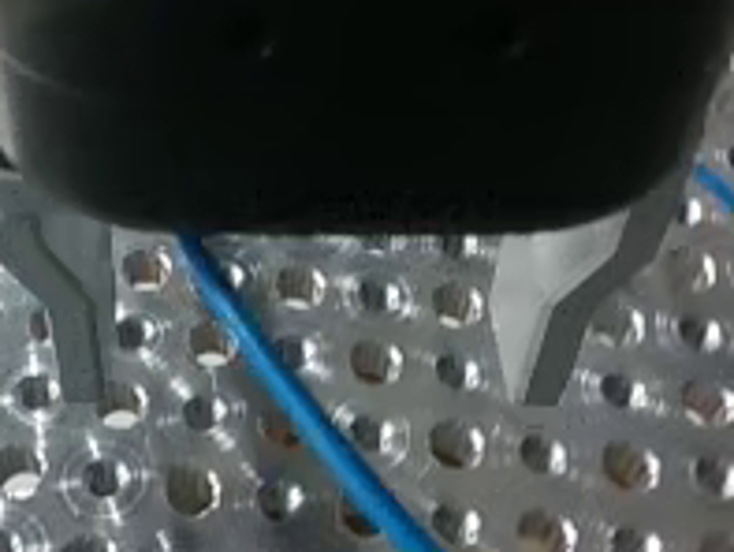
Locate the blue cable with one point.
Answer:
(359, 475)

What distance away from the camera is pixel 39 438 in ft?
0.60

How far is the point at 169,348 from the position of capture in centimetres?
19.5

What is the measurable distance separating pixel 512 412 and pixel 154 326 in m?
0.06

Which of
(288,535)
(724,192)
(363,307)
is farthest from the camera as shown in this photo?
(724,192)

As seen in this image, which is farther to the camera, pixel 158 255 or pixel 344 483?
pixel 158 255

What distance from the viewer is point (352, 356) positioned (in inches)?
7.83

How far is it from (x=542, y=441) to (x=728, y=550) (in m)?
0.03

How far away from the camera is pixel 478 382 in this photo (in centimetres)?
19.9

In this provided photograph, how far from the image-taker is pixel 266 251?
21.0 cm

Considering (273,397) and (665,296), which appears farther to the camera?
(665,296)

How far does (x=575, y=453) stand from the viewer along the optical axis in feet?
0.63

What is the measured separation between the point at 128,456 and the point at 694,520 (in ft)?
0.30

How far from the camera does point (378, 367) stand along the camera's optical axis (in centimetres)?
19.8

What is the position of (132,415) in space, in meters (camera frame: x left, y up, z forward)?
(0.039, -0.024, 0.187)

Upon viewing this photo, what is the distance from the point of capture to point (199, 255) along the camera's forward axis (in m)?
0.20

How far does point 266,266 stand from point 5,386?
0.170 ft

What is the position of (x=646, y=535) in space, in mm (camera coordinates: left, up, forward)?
(-44, -41, 187)
